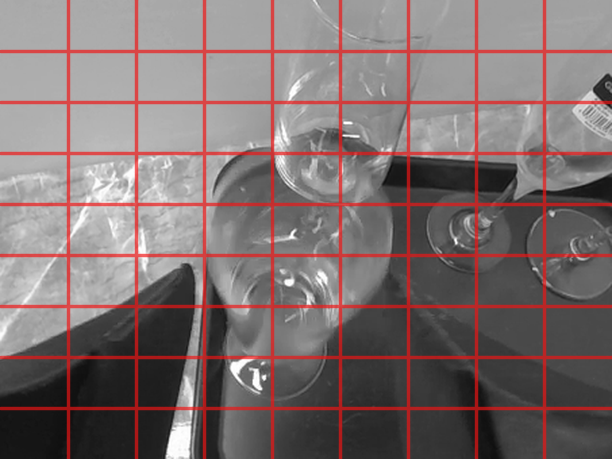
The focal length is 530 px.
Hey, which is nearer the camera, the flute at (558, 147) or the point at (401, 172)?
the flute at (558, 147)

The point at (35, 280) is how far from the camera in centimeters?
36.4 centimetres

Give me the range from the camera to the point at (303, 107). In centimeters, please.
21.3 centimetres

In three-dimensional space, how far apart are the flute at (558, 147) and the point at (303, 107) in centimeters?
13.0 centimetres

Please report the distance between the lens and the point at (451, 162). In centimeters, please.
40.1 centimetres

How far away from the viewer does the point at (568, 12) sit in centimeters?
35.3 centimetres

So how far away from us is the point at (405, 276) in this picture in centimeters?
38.8 centimetres

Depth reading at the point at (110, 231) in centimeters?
38.1 centimetres

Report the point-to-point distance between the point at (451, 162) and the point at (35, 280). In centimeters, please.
31.1 centimetres

